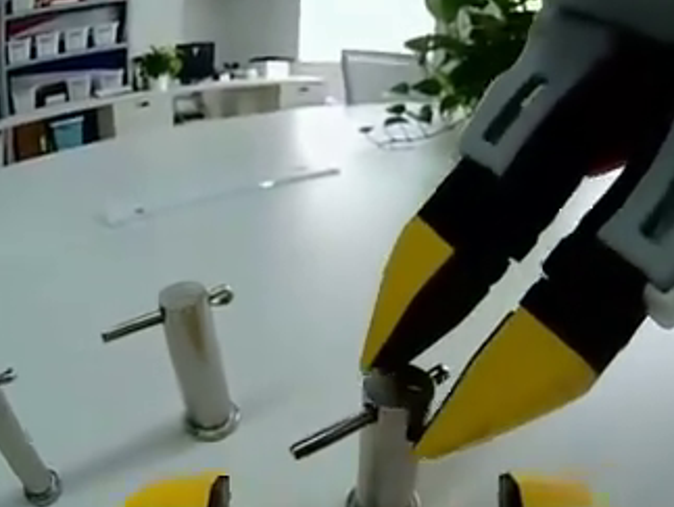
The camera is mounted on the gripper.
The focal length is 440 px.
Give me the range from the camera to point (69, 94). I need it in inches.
157.0 in
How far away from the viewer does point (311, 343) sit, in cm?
23.8 cm
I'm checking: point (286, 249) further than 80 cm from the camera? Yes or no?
No
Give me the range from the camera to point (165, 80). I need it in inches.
116.1 in
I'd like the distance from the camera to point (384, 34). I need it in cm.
339.8 cm
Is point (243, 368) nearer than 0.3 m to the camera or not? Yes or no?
Yes
